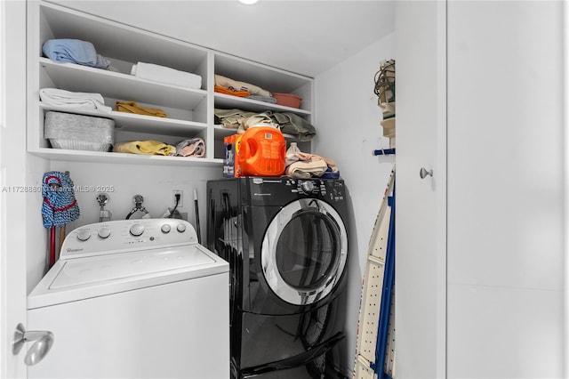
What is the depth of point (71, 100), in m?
1.36
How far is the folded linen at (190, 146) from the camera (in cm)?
174.5
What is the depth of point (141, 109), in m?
1.66
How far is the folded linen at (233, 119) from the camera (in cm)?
188.2
